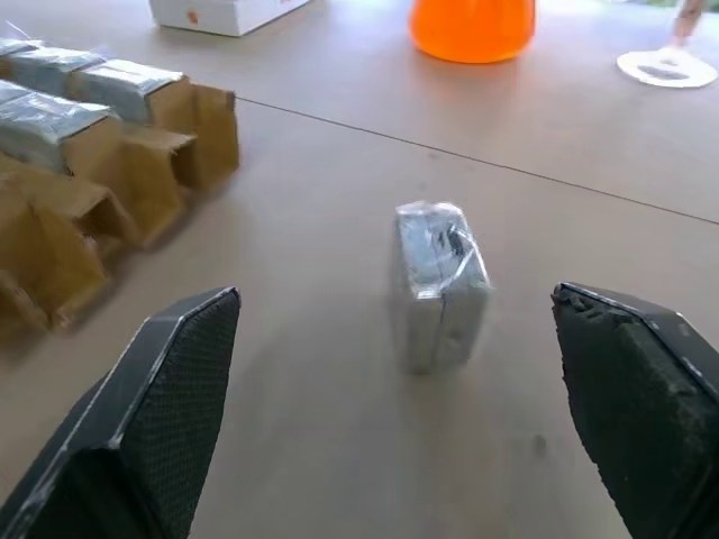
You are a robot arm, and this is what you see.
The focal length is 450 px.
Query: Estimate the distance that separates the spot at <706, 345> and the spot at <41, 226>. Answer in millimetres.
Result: The Euclidean distance from the spot at <706, 345> to the spot at <41, 226> measures 179 millimetres.
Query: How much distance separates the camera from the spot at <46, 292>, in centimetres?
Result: Relative to the camera, the spot at <46, 292> sits at a depth of 14.8 centimetres.
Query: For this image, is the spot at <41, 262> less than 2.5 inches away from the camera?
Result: no
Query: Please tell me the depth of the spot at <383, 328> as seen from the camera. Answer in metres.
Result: The z-distance from the camera to the spot at <383, 328> is 0.153 metres.
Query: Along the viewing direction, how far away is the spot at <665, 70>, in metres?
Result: The camera sees the spot at <665, 70> at a depth of 0.300 metres.
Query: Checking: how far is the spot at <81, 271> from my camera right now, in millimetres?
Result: The depth of the spot at <81, 271> is 153 millimetres.
